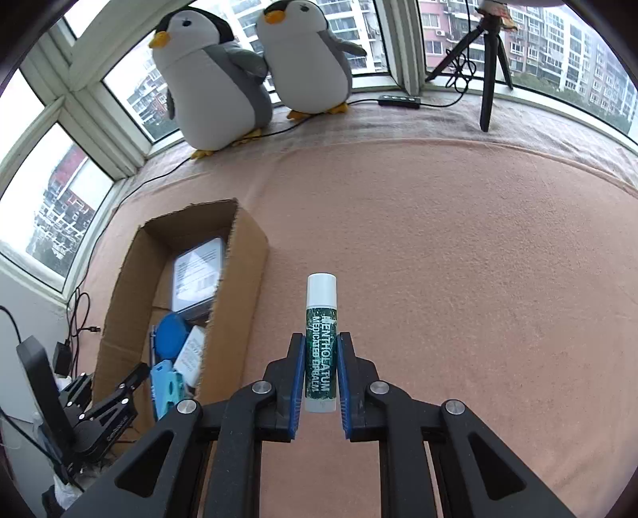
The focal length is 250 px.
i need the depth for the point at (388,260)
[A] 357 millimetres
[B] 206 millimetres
B

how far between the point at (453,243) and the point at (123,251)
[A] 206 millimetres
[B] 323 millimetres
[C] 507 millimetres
C

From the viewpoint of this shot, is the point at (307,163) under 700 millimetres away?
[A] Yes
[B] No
A

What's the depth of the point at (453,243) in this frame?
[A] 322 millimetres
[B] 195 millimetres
B

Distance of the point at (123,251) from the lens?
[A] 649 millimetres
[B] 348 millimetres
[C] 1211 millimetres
B

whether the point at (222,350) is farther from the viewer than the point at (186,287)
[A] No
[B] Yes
A

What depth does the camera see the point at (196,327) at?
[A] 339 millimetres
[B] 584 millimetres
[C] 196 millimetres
C

